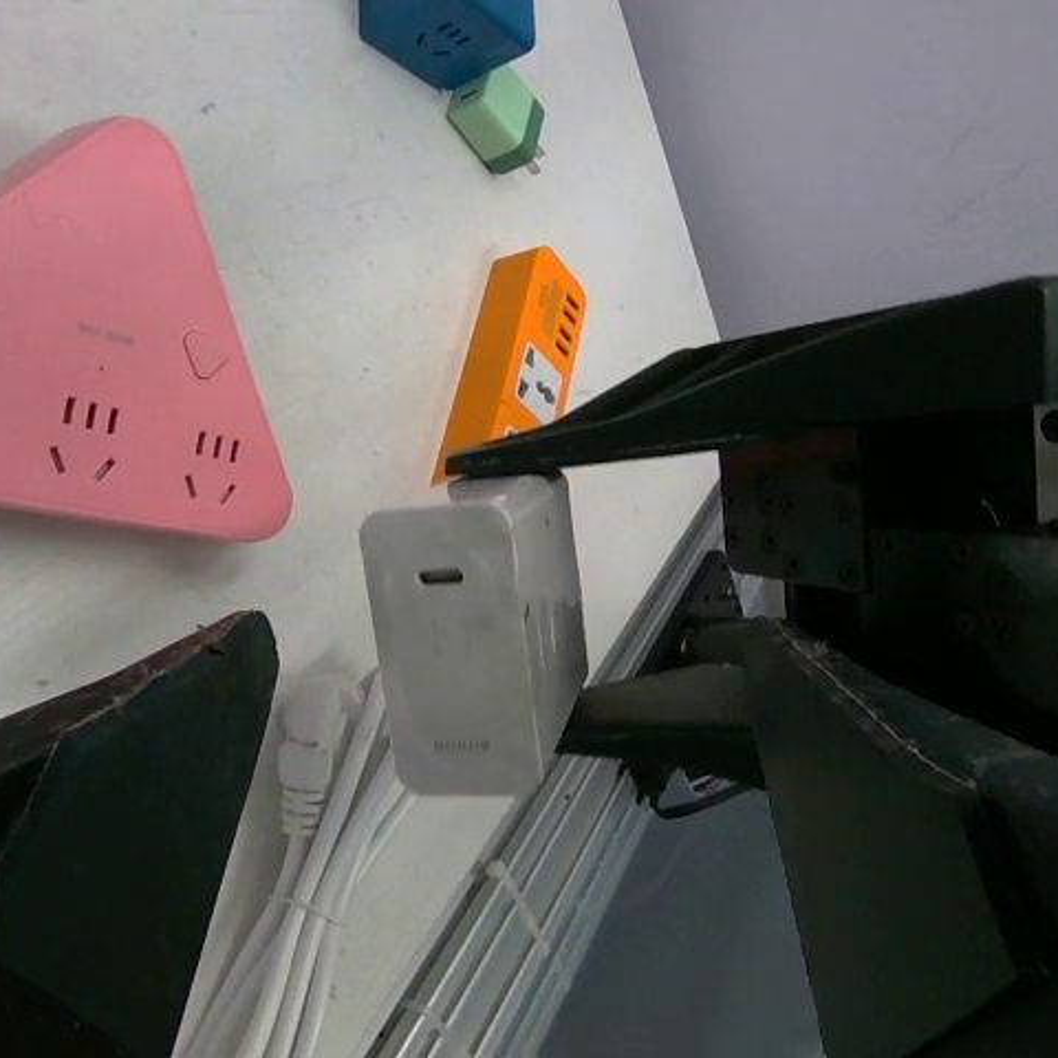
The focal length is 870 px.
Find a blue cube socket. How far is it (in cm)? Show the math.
Position in the image: (448, 42)
Edges: (371, 45), (532, 45)
Span in pixels = 532 − 371 = 161 px
Physical span ≈ 7.5 cm
Distance = focal length × physical span ÷ span in pixels = 870 × 7.5 ÷ 161 = 40.5 cm
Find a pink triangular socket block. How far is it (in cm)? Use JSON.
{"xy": [47, 353], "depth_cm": 23.2}
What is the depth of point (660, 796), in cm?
56.7
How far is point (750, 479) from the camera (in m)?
0.22
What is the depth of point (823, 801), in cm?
10.8
